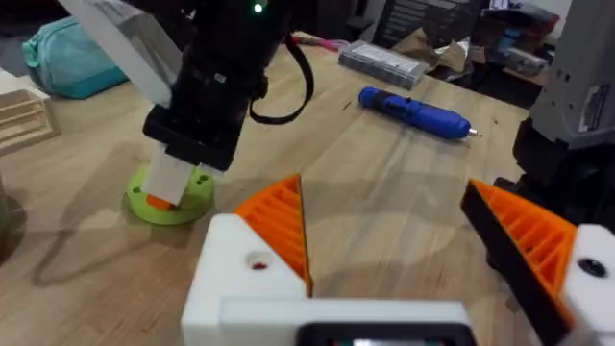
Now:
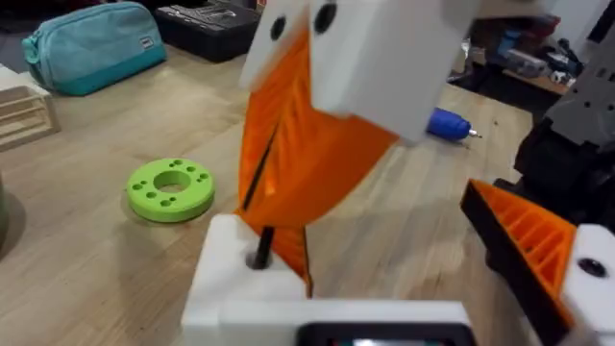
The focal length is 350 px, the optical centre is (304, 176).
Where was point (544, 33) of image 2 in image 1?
[544, 30]
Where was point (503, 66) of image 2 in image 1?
[502, 65]
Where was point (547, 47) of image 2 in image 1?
[547, 45]
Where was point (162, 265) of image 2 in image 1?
[163, 267]
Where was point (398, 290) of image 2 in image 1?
[398, 290]
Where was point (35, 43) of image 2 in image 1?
[34, 47]
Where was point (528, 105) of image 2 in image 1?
[527, 103]
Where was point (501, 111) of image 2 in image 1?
[500, 110]
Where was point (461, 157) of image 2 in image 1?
[462, 156]
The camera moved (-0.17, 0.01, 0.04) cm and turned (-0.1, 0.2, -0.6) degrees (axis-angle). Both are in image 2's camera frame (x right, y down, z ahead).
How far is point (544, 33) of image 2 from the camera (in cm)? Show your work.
Same point in image 1: (544, 30)
Lens distortion: small
With the camera's turn undone = (544, 30) rotated by (0.1, -0.2, 0.6) degrees = (544, 32)
Parallax in y = 32 − 33 = -1 px, too small to triangulate
Estimated depth ≈ 160.2 cm
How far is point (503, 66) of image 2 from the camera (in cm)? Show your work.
Same point in image 1: (502, 65)
Lens distortion: small
With the camera's turn undone = (502, 65) rotated by (0.1, -0.2, 0.6) degrees = (502, 67)
Parallax in x = 502 − 503 = -1 px, too small to triangulate
Estimated depth ≈ 166.0 cm
